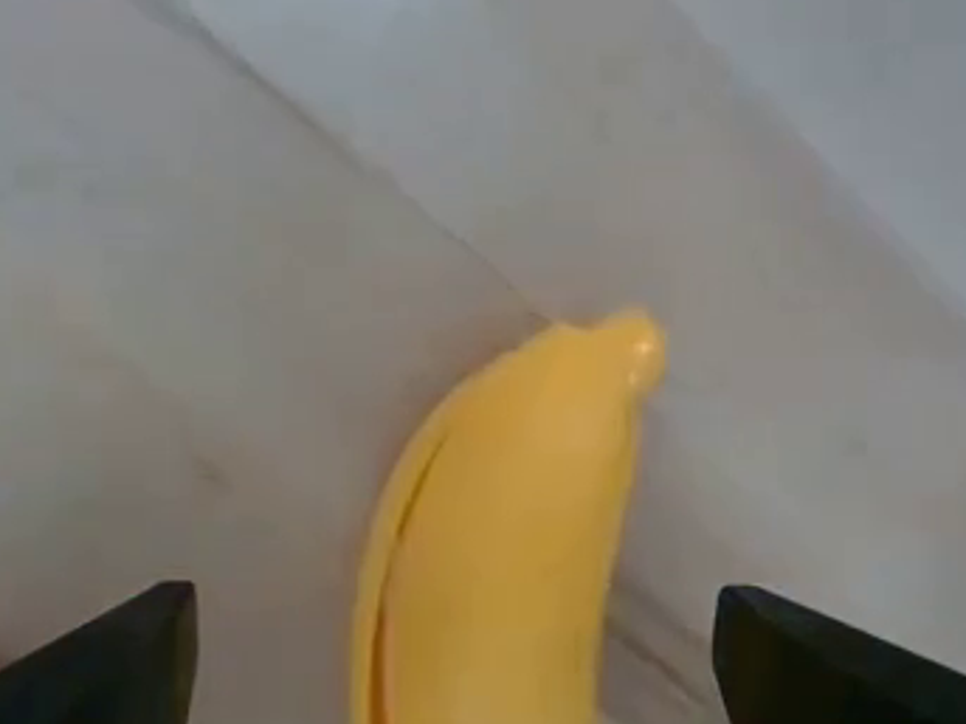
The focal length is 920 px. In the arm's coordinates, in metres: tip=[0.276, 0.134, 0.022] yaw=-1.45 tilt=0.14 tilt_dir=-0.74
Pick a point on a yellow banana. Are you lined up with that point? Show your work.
Yellow banana: pixel (499, 629)
Spot straight below the gripper: (438, 570)
Offset right in the image ≈ 0.008 m
Offset up in the image ≈ -0.008 m
Image right, in the arm's axes = (cos(yaw), sin(yaw)) = (cos(-1.45), sin(-1.45)) = (0.121, -0.993)
Image up, in the arm's axes = (-sin(yaw), cos(yaw)) = (0.993, 0.121)
Move = offset right × image right + offset up × image up = 0.008 × (0.121, -0.993) + (-0.008) × (0.993, 0.121) = (-0.007, -0.009) m
Goal = tip + move = (0.276, 0.134) + (-0.007, -0.009) = (0.269, 0.125) m
Distance to move = √((-0.007)² + (-0.009)²) = 0.011 m
Lined up (within 0.02 m)? 0.011 < 0.02, so yes
